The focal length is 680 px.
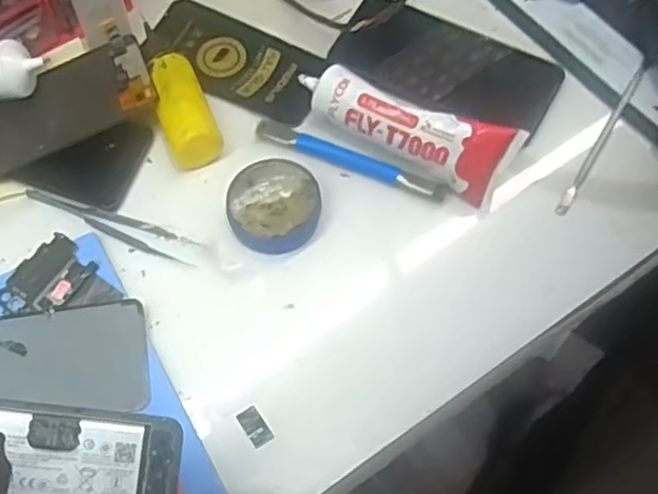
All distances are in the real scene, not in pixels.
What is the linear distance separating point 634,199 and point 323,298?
0.717 feet

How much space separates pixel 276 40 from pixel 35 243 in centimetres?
24.0

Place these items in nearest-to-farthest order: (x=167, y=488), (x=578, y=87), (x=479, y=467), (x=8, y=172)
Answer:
(x=167, y=488), (x=8, y=172), (x=578, y=87), (x=479, y=467)

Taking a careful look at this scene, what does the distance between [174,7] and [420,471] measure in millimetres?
846

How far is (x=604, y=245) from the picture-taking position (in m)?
0.466

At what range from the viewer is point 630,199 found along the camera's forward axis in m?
0.486

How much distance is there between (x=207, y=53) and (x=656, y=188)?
0.334 metres

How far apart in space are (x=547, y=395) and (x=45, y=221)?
0.925 m

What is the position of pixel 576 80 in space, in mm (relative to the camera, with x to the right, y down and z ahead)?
(177, -117, 540)

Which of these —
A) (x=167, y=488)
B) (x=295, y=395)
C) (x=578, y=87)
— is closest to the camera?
(x=167, y=488)

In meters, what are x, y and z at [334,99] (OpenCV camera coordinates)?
(0.001, -0.096, 0.478)

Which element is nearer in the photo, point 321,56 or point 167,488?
point 167,488

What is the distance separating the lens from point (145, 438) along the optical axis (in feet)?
1.079

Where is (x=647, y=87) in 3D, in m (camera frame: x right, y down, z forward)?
(0.223, -0.109, 0.533)

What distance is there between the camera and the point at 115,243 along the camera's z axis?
45.1cm

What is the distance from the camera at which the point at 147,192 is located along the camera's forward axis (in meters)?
0.472

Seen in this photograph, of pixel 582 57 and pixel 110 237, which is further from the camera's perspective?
pixel 582 57

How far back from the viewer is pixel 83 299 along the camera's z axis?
423 millimetres

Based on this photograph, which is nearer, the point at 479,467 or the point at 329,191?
the point at 329,191

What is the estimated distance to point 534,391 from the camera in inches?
45.91

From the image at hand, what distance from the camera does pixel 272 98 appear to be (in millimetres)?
517

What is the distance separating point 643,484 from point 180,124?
476 mm

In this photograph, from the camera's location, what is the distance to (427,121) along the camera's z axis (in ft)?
1.513
